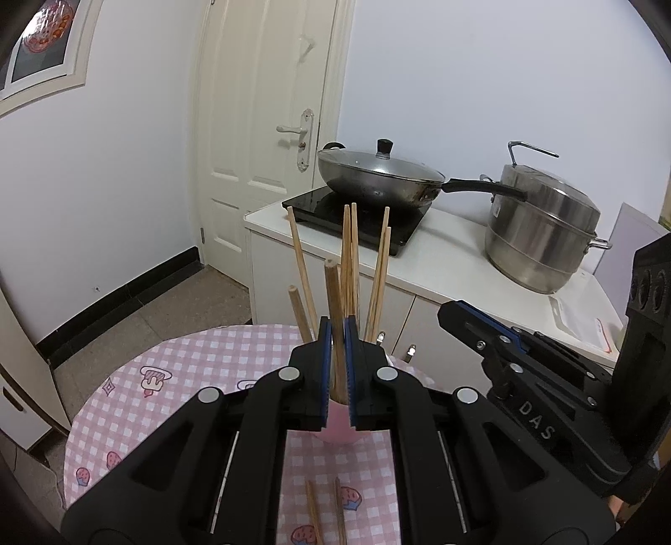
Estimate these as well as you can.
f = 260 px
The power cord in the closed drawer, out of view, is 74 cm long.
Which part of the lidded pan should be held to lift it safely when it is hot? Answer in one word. Handle
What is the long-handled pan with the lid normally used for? It is used for cooking food, such as frying or stir-frying.
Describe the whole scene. A black gripper reaches over a round table with a checked cloth, where wooden sticks stand in a pink holder. Behind it, a lidded pan sits on a black cooktop on a white counter, with a tall metal pot to the right. A closed door and plain pale walls fill the background.
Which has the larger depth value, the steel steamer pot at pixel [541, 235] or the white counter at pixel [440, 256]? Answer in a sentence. Looking at the steel steamer pot at pixel [541, 235] and the white counter at pixel [440, 256], the one further back is the white counter.
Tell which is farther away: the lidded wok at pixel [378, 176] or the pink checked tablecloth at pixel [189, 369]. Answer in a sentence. Depth comparison of the lidded wok at pixel [378, 176] and the pink checked tablecloth at pixel [189, 369]: the farther is the lidded wok.
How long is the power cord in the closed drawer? 74 cm
